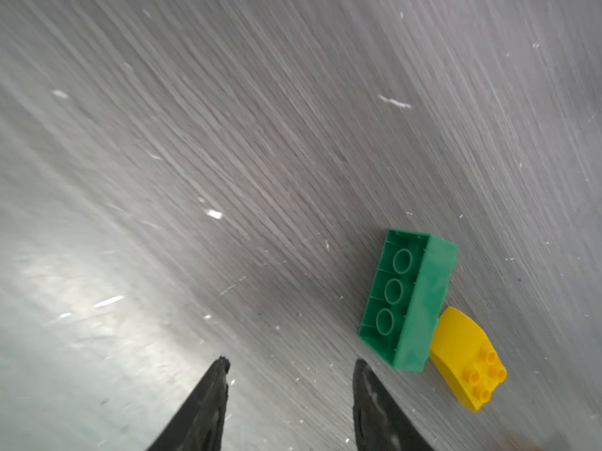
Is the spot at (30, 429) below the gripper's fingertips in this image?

Yes.

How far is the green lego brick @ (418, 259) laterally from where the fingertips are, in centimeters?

6.3 cm right.

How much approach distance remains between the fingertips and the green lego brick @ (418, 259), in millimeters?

About 48 mm.

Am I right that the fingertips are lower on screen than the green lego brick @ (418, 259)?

Yes.

